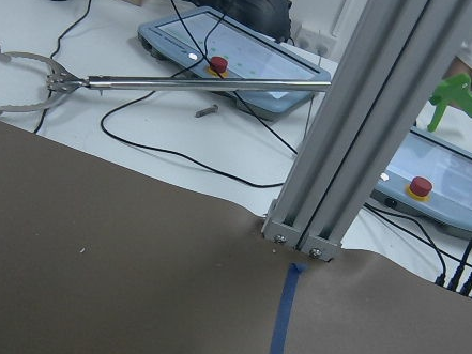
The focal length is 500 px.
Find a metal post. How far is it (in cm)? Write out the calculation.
Location: (358, 122)
Endpoints: (336, 71), (415, 115)
Apparent size = √((415 − 336)² + (115 − 71)²) = 90 px
Actual size ≈ 6.3 cm
Distance = focal length × actual size ÷ apparent size = 500 × 6.3 ÷ 90 = 35.0 cm
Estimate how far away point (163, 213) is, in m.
0.427
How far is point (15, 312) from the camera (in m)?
0.323
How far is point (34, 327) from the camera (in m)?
0.320
